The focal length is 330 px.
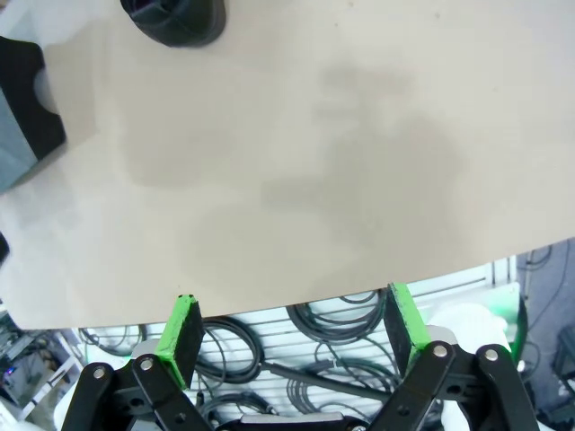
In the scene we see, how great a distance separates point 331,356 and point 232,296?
0.29 m

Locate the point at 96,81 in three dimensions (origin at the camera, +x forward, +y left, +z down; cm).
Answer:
(32.0, 23.3, -17.4)

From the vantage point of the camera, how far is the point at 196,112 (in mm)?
315

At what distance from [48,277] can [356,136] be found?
0.55 metres

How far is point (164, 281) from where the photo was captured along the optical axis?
1.326 ft

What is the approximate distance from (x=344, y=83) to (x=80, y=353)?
8.741 ft

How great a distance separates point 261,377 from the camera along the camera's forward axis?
63.8 centimetres

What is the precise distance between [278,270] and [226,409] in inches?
20.03

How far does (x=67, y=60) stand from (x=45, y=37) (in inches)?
2.89

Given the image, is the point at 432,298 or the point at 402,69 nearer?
the point at 402,69

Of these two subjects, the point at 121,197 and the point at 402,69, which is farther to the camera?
the point at 121,197

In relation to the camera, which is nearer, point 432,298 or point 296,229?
point 296,229

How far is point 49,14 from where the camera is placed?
0.29 m

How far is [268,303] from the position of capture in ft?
1.26

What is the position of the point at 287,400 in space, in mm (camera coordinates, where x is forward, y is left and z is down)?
(656, 1, 397)

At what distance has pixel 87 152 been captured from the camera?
1.170 feet

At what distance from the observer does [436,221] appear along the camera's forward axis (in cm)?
30.8

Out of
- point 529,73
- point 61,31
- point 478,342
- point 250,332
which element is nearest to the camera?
point 529,73

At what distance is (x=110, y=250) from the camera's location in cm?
40.6

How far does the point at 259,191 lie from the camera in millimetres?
334

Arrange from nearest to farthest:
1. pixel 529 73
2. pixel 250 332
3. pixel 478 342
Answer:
pixel 529 73 → pixel 478 342 → pixel 250 332

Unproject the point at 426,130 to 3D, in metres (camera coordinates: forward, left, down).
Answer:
(0.279, -0.130, -0.088)

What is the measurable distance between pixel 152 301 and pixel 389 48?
426mm
